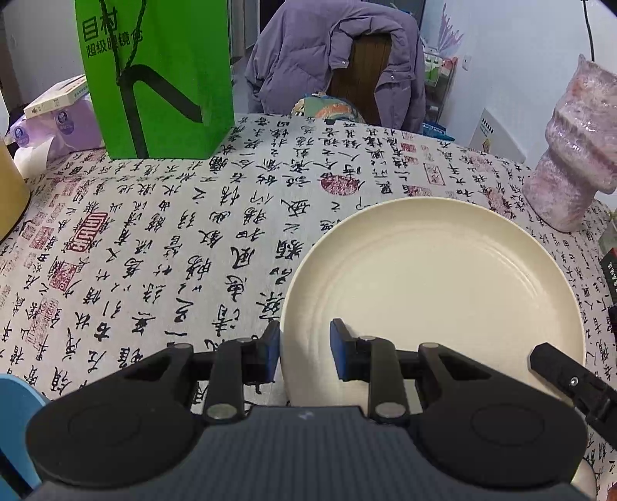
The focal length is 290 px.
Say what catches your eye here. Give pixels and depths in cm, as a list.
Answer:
- cream plate [436, 285]: 18.3 cm
- purple jacket [336, 62]: 75.6 cm
- green paper bag [154, 77]: 24.6 cm
- calligraphy tablecloth [162, 239]: 25.3 cm

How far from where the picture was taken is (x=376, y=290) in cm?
18.5

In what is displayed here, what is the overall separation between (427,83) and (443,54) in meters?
0.414

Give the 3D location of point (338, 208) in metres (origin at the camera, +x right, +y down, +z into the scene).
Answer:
(0.031, -0.048, 0.288)

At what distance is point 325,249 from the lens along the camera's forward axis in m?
0.187

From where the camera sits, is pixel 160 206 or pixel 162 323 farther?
pixel 160 206

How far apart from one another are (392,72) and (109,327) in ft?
3.080

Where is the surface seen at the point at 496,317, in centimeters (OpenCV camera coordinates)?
(12.7, 4.1, 16.0)

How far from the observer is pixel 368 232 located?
7.90 inches

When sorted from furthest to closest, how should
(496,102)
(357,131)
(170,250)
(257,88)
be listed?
(496,102) → (257,88) → (357,131) → (170,250)

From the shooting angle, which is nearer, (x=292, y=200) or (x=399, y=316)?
(x=399, y=316)

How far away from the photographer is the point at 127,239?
0.822 ft

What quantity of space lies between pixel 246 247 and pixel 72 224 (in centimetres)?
22.9

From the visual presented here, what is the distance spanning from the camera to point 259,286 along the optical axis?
229 mm

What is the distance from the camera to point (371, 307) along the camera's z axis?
0.588 feet

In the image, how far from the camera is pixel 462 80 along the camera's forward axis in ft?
4.060

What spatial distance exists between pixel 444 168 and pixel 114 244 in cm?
41.4

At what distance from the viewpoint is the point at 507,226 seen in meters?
0.177
